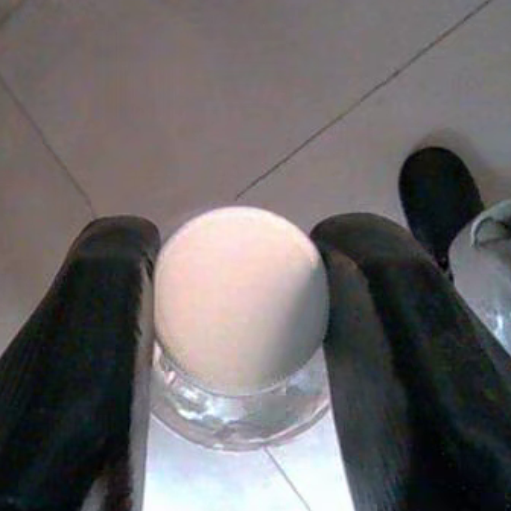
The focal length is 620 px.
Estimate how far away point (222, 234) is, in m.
0.09
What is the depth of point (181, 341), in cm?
8.5
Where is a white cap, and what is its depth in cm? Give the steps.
Pixel: (241, 277)
Opposite edges: (241, 207), (241, 394)
Size in the image = 394 − 207 = 187 px
Real size ≈ 2.6 cm
Depth = focal length × real size / size in the image = 620 × 2.6 / 187 = 8.6 cm
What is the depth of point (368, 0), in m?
0.60
